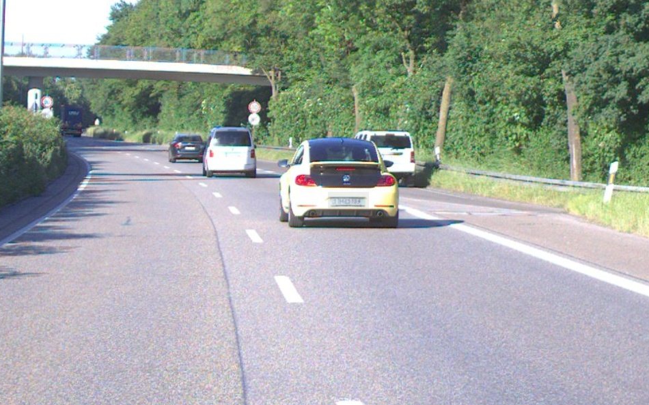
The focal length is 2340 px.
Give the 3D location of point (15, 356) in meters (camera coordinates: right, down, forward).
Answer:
(-2.10, 1.04, 15.93)

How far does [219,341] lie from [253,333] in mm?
786

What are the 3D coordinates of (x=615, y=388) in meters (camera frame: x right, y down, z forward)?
(1.78, 1.13, 14.36)

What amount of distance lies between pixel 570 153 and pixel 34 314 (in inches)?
2107

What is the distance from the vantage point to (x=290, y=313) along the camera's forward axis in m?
19.9

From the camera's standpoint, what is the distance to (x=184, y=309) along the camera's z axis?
2028 centimetres

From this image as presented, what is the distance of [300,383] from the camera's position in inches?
568

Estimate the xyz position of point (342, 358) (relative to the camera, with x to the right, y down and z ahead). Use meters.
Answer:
(0.13, 1.07, 16.17)

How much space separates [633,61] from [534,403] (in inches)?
1902

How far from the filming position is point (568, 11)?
7284cm

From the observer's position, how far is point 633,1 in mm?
60698

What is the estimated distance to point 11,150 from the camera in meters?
46.4

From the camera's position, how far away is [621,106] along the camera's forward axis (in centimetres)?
6368

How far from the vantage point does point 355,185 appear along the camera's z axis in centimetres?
3679

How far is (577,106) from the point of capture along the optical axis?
72.0m
